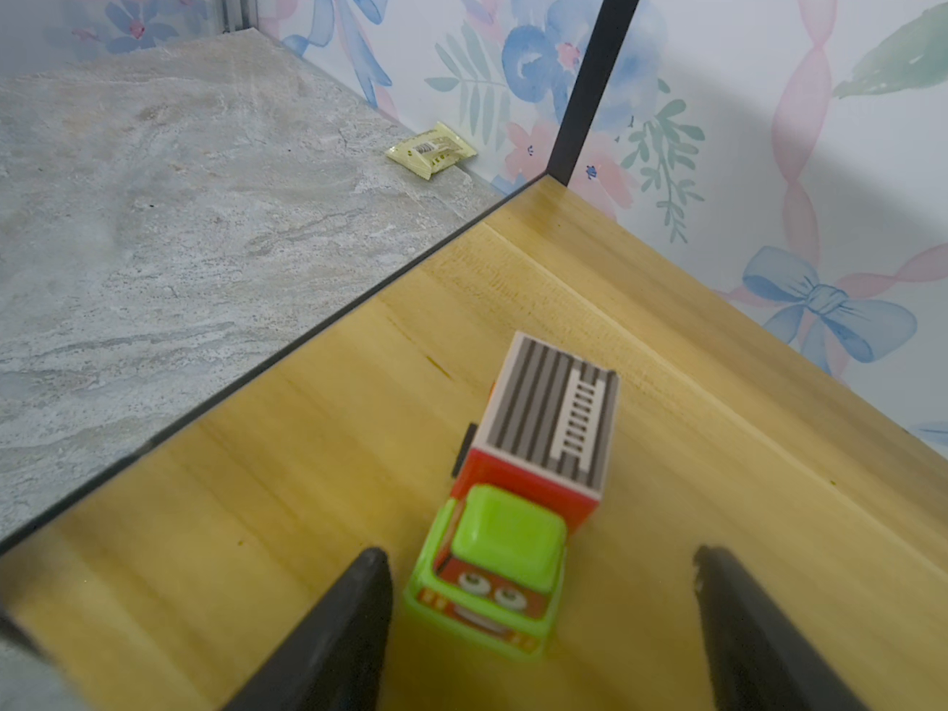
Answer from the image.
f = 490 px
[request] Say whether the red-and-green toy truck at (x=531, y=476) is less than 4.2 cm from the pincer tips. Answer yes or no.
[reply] yes
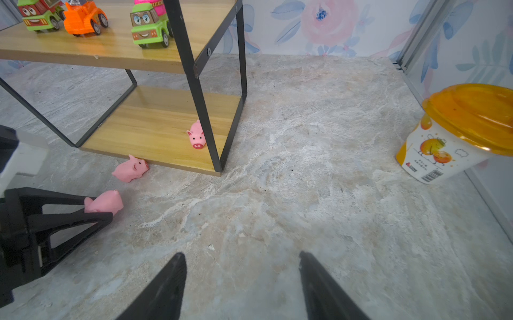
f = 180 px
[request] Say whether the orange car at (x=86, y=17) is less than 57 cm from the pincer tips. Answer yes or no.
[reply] yes
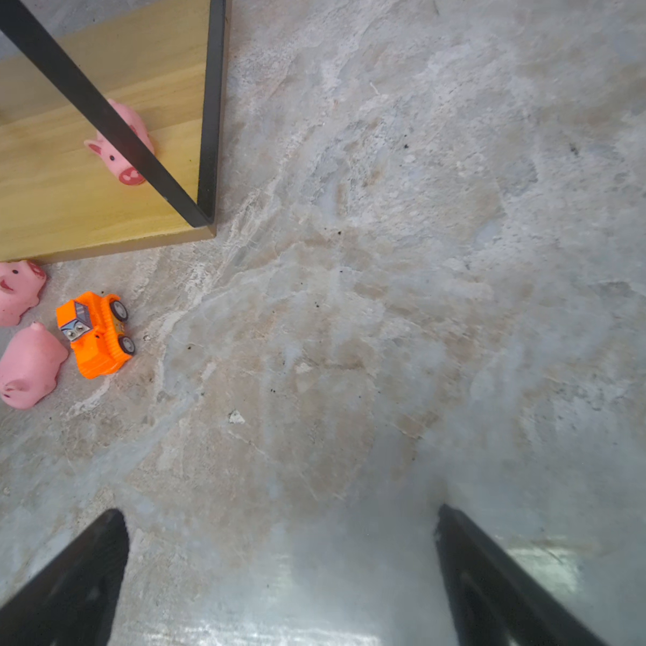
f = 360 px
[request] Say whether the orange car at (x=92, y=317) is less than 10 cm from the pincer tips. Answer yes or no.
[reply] no
